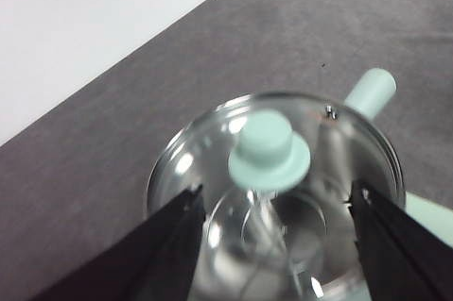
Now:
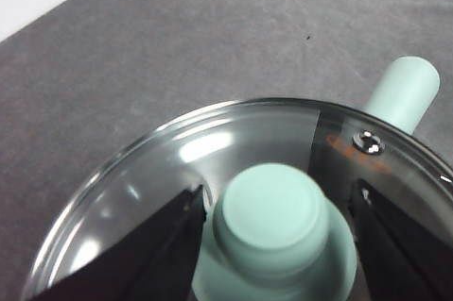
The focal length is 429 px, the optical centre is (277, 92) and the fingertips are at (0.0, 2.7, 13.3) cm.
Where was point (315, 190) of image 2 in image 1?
[287, 124]
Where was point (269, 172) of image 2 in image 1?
[267, 116]
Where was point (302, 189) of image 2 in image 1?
[281, 123]
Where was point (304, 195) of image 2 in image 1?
[281, 126]
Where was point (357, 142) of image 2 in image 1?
[324, 114]
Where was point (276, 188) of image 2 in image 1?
[269, 123]
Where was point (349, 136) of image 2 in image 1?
[320, 110]
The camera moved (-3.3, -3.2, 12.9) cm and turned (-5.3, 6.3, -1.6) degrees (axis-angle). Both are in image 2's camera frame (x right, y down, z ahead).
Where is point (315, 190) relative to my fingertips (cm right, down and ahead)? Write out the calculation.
Match in image 1: (287, 124)
Lens distortion: small
Corrected for the turn = (287, 124) rotated by (5.3, -6.3, 1.6) degrees = (239, 84)
Disparity in y = 84 - 190 = -106 px
Pixels from centre = 84 - 92 = -8 px
Depth = (focal length · move down - pixels from centre · move ahead) / disparity = (429 · (-3.2) - (-8) · 12.9) / (-106) = (-1372.8 - (-103.2)) / (-106) = -1269.6 / (-106) = 12.0 cm
Right of the camera = (x - centre x) · depth / focal length = (315 - 277) · 12.0 / 429 = 1.1 cm
Down from the camera = (y - centre y) · depth / focal length = (190 - 92) · 12.0 / 429 = 2.7 cm
Offset = (right, down, depth) - fingertips = (1.1, 2.7, 12.0) - (0.0, 2.7, 13.3) = (1.1, 0.0, -1.3) cm
Between the fingers? yes
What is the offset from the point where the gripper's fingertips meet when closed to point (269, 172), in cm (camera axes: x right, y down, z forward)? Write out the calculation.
Match in image 1: (267, 116)
Lens distortion: small
Corrected for the turn = (267, 116) rotated by (5.3, -6.3, 1.6) degrees = (219, 75)
Disparity in y = 75 - 172 = -97 px
Pixels from centre = 75 - 92 = -17 px
Depth = (focal length · move down - pixels from centre · move ahead) / disparity = (429 · (-3.2) - (-17) · 12.9) / (-97) = (-1372.8 - (-219.3)) / (-97) = -1153.5 / (-97) = 11.9 cm
Right of the camera = (x - centre x) · depth / focal length = (269 - 277) · 11.9 / 429 = -0.2 cm
Down from the camera = (y - centre y) · depth / focal length = (172 - 92) · 11.9 / 429 = 2.2 cm
Offset = (right, down, depth) - fingertips = (-0.2, 2.2, 11.9) - (0.0, 2.7, 13.3) = (-0.2, -0.5, -1.4) cm
Between the fingers? yes
